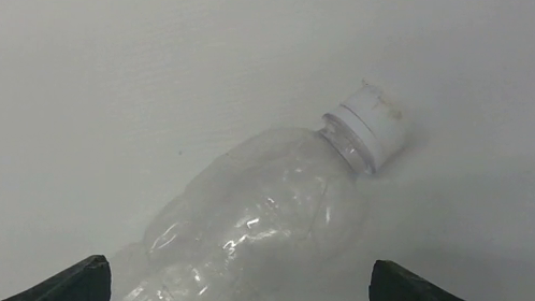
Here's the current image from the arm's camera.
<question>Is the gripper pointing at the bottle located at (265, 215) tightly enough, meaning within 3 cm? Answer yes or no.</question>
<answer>No</answer>
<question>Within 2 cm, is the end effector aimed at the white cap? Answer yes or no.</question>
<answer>No</answer>
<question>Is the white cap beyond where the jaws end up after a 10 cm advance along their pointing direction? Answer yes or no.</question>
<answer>No</answer>
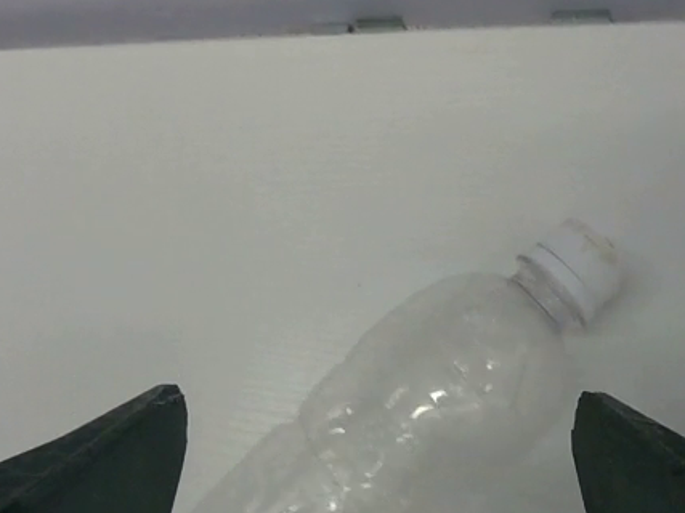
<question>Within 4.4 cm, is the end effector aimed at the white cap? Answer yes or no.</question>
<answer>No</answer>
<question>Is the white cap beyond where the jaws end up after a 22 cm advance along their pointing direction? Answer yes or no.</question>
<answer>No</answer>
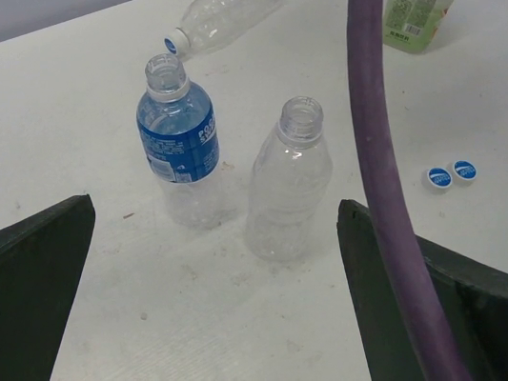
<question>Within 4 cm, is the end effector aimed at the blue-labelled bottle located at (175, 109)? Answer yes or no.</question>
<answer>No</answer>
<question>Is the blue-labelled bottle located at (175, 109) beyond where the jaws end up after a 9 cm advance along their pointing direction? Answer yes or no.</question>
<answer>Yes</answer>
